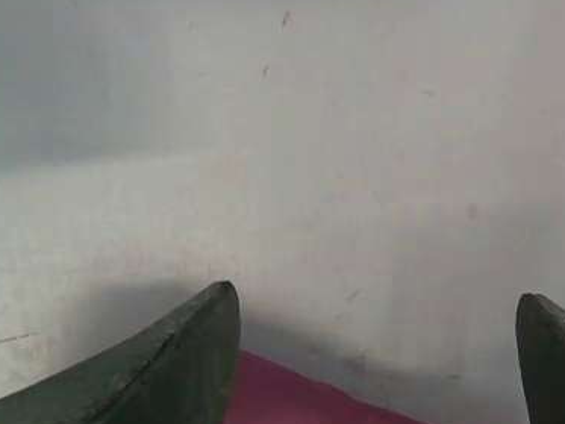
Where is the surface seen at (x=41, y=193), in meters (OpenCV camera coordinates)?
(-0.056, -0.004, 0.166)

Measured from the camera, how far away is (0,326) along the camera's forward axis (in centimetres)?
17.3

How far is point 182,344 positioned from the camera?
113 millimetres

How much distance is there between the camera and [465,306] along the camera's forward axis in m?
0.255

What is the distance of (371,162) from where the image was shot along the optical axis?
0.681 feet

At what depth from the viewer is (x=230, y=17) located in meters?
0.170

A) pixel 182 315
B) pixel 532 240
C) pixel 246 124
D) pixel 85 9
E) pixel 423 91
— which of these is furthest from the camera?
pixel 532 240

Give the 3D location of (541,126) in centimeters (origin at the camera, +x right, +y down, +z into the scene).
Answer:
(9.9, -3.3, 23.8)

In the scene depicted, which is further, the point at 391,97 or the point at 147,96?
the point at 391,97

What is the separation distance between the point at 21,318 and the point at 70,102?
5.7cm

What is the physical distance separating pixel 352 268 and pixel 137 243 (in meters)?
0.073

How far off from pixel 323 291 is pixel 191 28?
95 millimetres

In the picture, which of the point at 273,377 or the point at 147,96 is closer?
the point at 147,96

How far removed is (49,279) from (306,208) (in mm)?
74

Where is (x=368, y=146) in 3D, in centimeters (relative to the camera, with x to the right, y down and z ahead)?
(2.8, -2.1, 20.4)

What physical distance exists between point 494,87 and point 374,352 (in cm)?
10.6

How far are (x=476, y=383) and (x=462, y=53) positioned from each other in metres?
0.149

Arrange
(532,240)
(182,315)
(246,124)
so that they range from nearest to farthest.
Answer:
(182,315), (246,124), (532,240)

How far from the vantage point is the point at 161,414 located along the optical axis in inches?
3.99

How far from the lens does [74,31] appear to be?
0.156 metres

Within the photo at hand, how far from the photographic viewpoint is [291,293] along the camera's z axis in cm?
21.2

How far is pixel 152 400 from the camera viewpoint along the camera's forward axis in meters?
0.099

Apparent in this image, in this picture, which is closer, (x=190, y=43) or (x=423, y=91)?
(x=190, y=43)
